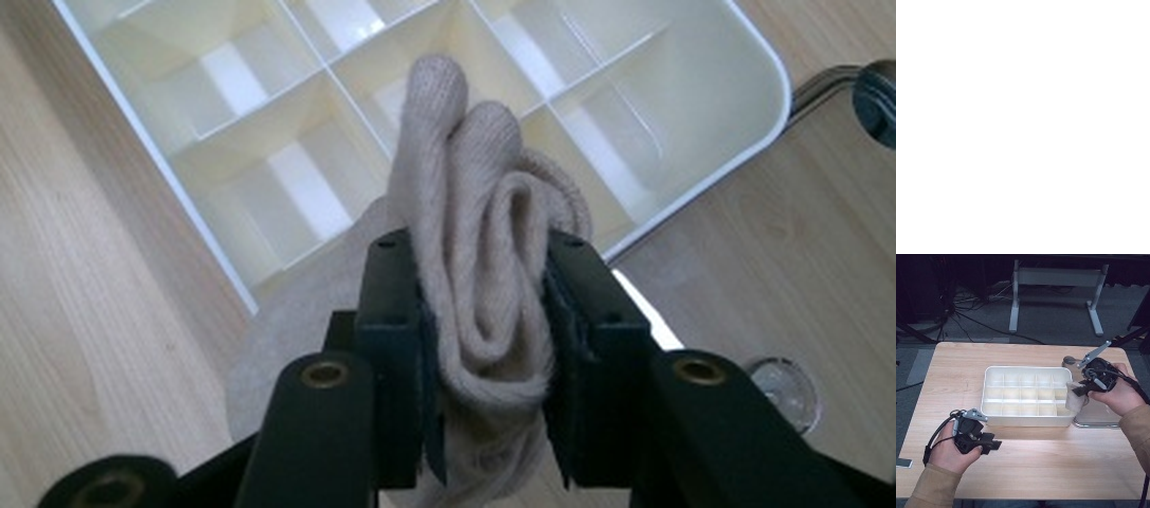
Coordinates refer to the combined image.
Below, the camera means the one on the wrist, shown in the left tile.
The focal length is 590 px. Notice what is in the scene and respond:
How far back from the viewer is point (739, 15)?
0.696ft

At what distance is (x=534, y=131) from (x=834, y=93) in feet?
0.56

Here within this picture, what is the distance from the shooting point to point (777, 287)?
0.926 ft

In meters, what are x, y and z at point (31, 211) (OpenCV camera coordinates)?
(-0.181, -0.018, 0.247)

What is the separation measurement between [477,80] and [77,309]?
201mm

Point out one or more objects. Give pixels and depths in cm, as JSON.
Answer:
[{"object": "rolled beige knit sock", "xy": [475, 236], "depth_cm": 8.8}]

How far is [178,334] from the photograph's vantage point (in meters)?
0.25

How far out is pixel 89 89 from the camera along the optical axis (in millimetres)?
258

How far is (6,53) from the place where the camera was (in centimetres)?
25.6

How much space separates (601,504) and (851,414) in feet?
0.41

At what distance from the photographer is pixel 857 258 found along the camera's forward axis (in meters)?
0.29

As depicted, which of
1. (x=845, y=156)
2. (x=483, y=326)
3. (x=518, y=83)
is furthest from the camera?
(x=845, y=156)

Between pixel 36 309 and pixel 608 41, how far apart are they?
11.02 inches

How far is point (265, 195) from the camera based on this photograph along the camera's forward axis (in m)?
0.26

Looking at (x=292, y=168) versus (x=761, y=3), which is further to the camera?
(x=761, y=3)

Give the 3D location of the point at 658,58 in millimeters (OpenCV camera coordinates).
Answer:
(91, -84, 257)

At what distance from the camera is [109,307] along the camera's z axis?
9.67 inches

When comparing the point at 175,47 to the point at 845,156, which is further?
the point at 845,156
